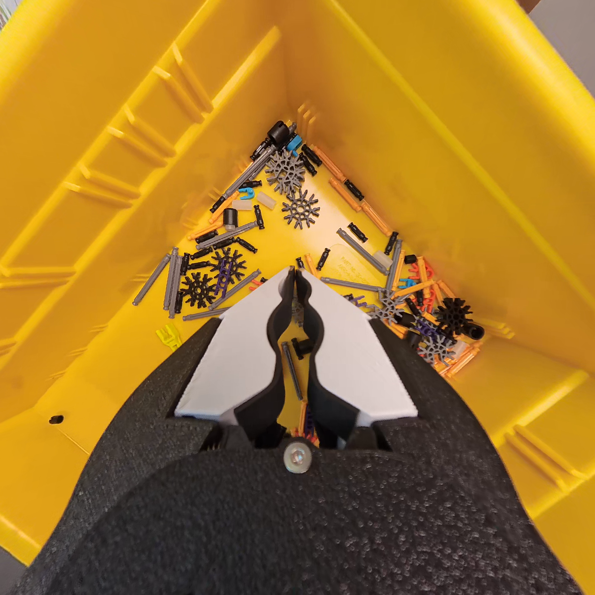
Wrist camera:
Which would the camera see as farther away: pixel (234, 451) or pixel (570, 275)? Pixel (570, 275)
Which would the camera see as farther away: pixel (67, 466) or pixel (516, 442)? Pixel (67, 466)
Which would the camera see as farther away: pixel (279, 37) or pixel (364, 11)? Pixel (279, 37)
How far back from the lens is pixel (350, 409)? Roughly 65 mm
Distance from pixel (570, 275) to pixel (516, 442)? Roughly 79 mm
